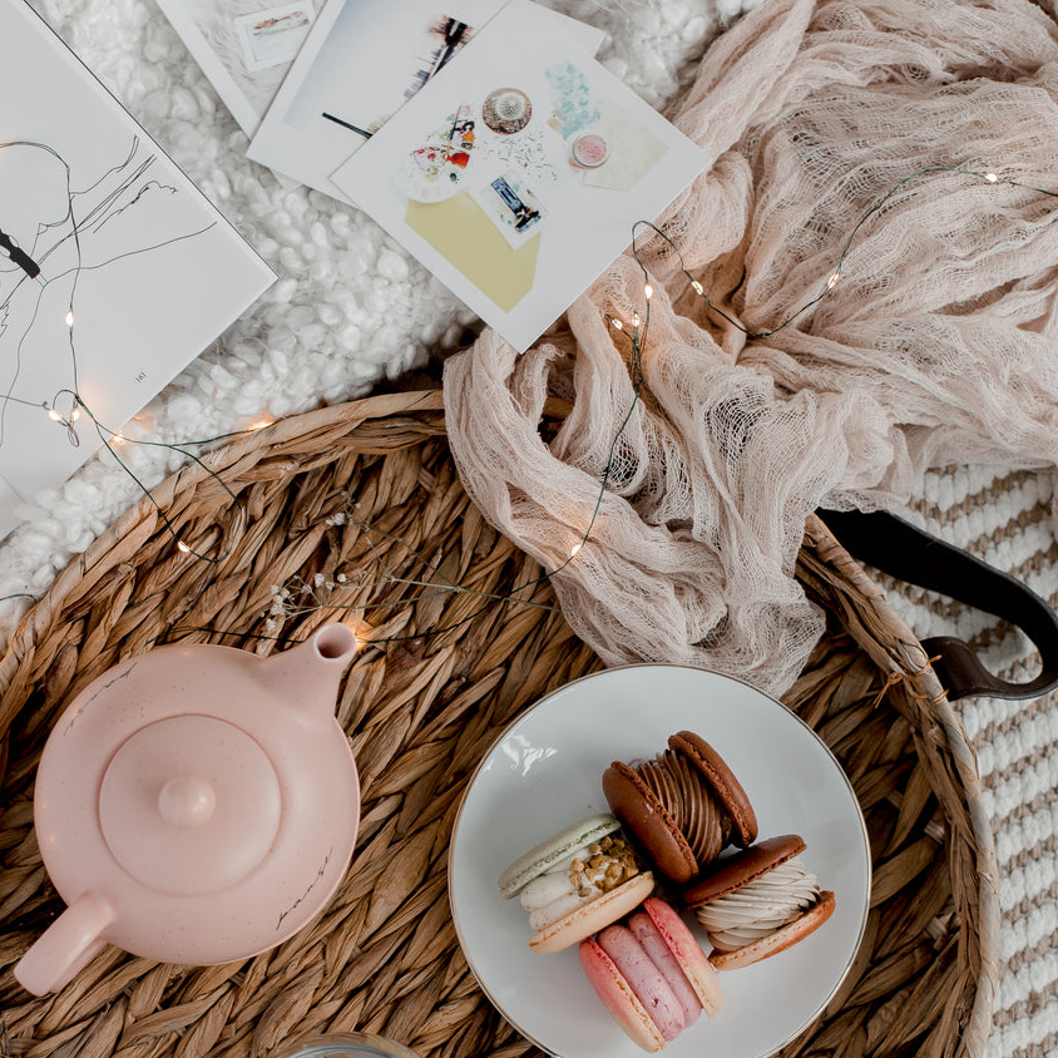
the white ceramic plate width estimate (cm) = 15.2
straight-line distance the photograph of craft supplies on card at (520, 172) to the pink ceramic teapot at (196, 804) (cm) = 28.5
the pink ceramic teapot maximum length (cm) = 15.5
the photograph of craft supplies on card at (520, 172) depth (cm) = 64.1
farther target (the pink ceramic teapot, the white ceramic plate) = white ceramic plate
